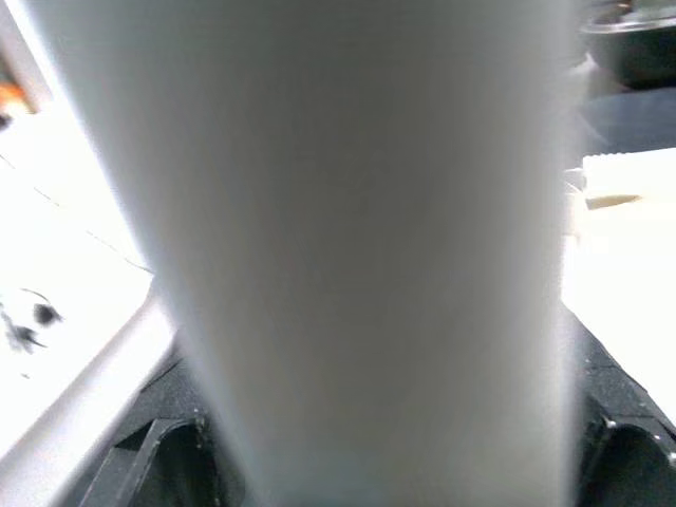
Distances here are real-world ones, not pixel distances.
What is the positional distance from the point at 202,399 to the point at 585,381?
0.182ft

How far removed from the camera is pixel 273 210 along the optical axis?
3.7cm

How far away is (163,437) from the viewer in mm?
59

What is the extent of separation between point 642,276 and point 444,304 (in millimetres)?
256

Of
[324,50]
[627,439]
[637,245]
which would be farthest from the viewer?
[637,245]

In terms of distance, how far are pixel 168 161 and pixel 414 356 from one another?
1.21 inches

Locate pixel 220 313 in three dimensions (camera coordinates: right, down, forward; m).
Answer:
(-0.012, 0.006, 0.044)

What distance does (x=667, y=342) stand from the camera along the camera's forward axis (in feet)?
0.684

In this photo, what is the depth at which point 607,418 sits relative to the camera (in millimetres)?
58

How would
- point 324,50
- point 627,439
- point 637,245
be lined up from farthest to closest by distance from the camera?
point 637,245, point 627,439, point 324,50

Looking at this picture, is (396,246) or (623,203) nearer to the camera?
(396,246)

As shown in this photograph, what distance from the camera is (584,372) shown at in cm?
6.4

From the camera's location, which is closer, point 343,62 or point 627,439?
point 343,62

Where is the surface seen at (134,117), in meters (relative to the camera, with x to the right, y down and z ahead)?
(-0.017, -0.011, 0.035)

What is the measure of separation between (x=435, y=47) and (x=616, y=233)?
273 millimetres

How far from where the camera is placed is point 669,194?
246 millimetres

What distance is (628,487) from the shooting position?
60 mm

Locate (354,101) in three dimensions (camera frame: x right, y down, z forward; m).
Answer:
(0.001, -0.012, 0.035)

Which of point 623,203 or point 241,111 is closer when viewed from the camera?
point 241,111

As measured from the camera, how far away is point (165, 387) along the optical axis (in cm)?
6.3

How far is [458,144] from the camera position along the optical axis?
0.120 feet

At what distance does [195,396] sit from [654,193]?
284 millimetres
